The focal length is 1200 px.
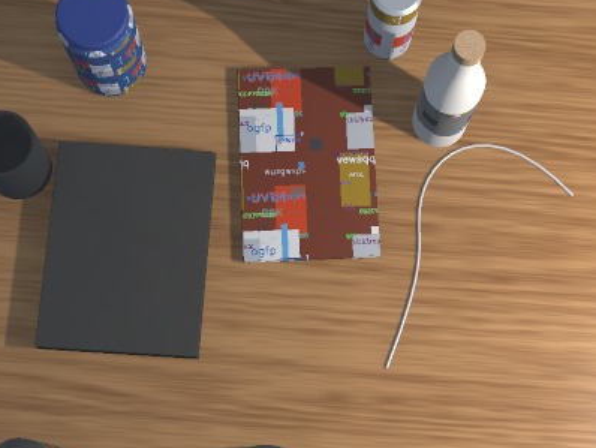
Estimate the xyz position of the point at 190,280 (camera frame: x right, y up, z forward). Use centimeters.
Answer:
(-11.2, -6.0, 126.9)

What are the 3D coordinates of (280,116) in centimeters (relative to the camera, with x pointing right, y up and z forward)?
(-1.9, 11.9, 132.2)

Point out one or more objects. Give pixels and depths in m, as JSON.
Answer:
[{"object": "box", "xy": [126, 250], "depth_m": 1.275}, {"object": "can", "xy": [391, 14], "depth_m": 1.222}, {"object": "book", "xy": [307, 164], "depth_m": 1.310}]

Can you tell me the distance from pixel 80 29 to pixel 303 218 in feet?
1.002

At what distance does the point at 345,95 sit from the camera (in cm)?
132.9

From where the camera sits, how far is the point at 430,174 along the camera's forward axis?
131.7 cm

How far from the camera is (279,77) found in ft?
4.371

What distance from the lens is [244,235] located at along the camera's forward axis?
129.1cm

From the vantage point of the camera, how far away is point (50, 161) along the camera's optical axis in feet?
4.288

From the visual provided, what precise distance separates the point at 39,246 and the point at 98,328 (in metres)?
0.117

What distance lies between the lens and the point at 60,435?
49.33 inches

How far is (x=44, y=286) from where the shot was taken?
1266 mm

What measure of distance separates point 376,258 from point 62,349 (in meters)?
0.346

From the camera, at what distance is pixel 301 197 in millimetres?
1302
